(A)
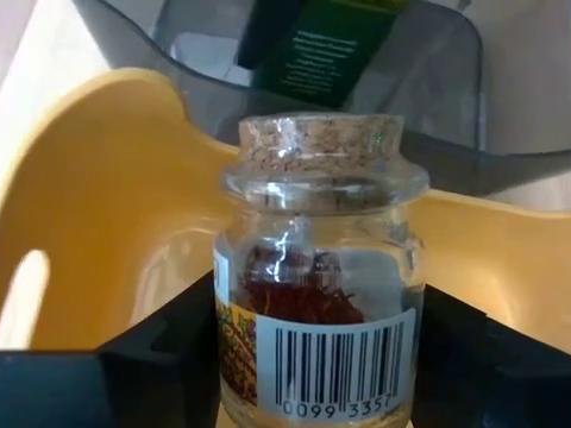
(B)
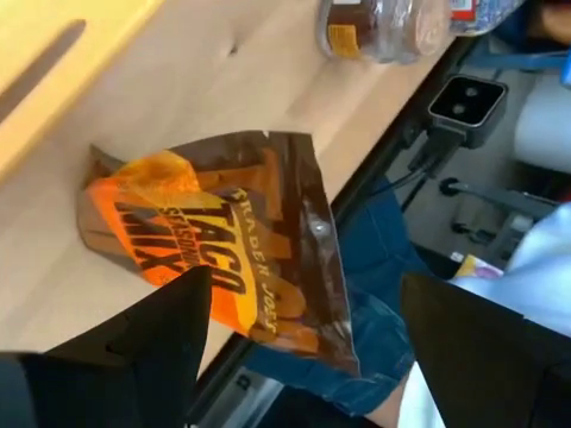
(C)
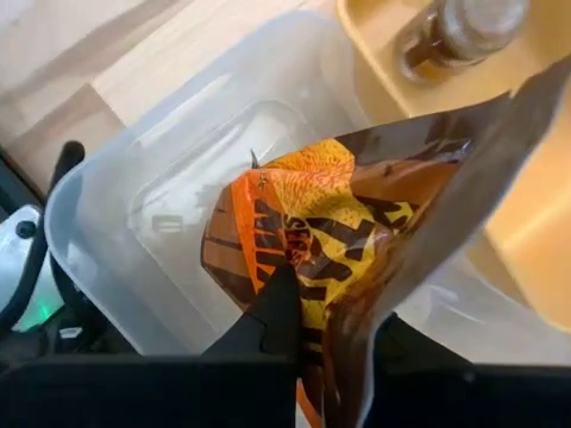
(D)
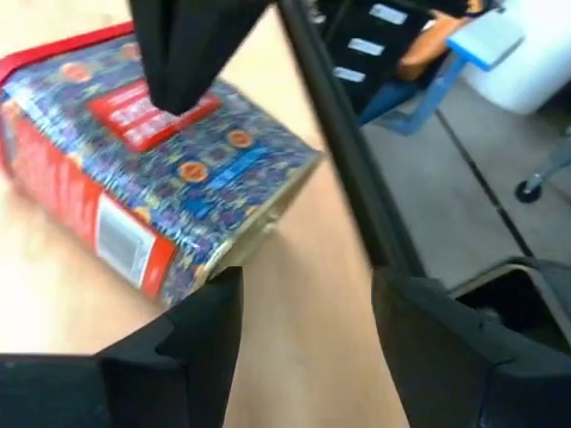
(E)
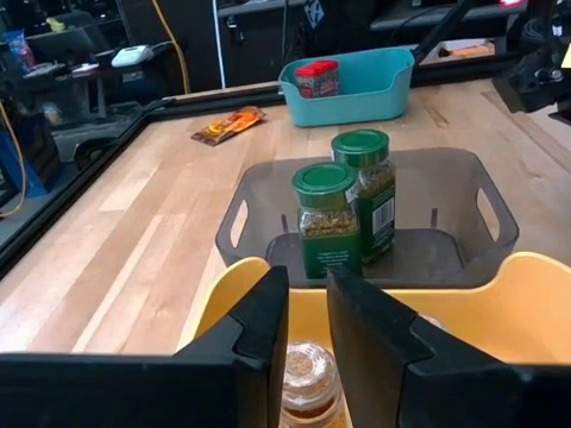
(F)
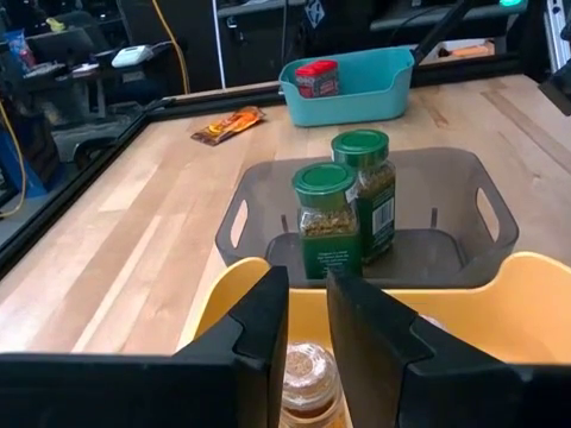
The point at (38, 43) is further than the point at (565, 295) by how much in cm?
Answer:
207.0 cm
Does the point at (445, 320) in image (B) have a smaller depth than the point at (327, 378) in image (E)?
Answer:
Yes
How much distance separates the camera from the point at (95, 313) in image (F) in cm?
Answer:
34.4 cm
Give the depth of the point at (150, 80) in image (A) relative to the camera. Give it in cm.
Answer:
9.6 cm
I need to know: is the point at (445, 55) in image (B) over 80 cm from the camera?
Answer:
No
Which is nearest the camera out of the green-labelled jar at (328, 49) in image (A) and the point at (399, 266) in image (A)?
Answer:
The point at (399, 266) in image (A)
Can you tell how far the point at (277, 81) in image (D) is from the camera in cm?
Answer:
24.1 cm
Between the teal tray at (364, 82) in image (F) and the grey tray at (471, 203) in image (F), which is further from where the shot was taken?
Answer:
The teal tray
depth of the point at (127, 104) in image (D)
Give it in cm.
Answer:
10.6 cm
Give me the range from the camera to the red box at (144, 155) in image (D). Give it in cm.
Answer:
9.8 cm
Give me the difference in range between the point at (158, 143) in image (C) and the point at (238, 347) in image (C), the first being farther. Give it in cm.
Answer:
15.4 cm
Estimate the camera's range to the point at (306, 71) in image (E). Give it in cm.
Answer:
62.4 cm
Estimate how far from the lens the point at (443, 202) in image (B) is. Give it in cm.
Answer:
247.5 cm
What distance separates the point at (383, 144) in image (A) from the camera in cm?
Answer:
6.1 cm
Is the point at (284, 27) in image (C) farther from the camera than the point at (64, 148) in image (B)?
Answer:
Yes
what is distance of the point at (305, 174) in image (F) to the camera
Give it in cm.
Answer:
27.4 cm
